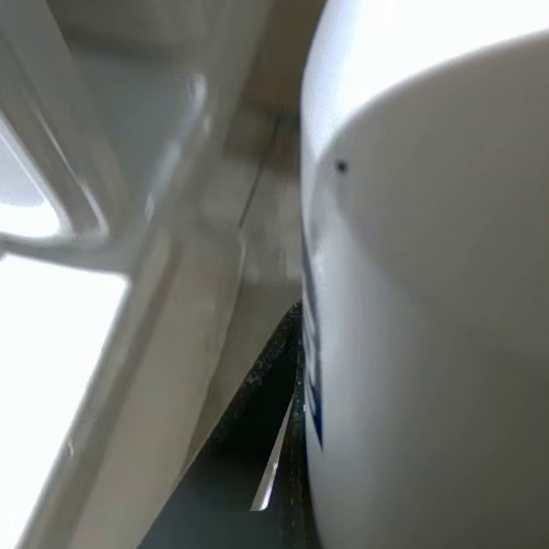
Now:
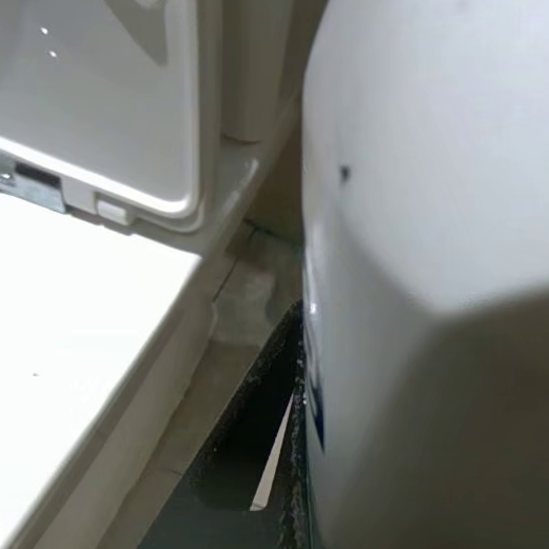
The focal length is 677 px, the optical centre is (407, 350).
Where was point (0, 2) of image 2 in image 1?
out of view
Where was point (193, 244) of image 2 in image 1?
[113, 261]
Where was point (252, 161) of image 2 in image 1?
[195, 81]
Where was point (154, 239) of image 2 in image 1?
[47, 254]
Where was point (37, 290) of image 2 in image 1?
out of view
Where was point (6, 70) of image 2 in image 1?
out of view
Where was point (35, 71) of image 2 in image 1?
out of view
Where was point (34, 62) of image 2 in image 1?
out of view
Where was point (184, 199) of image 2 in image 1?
[54, 197]
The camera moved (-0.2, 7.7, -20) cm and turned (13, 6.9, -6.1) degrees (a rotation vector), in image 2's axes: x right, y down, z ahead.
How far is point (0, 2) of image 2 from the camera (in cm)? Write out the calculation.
In image 1: out of view, so can't triangulate
Depth by eye ≈ 33.3 cm
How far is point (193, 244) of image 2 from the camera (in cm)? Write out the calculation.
In image 1: (113, 261)
Lens distortion: small
Corrected for the turn = (113, 261) rotated by (-13, -6.9, 6.1) degrees = (17, 378)
Disparity in x = 17 − 193 = -176 px
Pixels from centre = 17 − 407 = -390 px
Depth = (focal length × move right − pixels from centre × move ahead) / disparity = (677 × (-0.2) − (-390) × (-20)) / (-176) = (-135.4 − 7800) / (-176) = -7935.4 / (-176) = 45.1 cm
